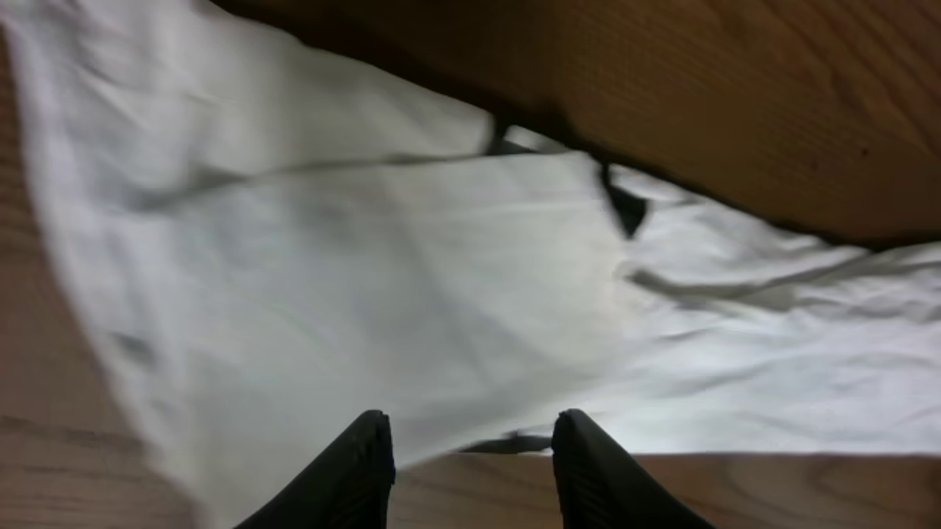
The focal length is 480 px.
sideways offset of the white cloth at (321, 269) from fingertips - 6.4 cm to the left.
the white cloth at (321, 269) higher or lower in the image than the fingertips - Higher.
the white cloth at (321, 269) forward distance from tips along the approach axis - 10.8 cm.
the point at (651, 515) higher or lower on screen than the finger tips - Lower.
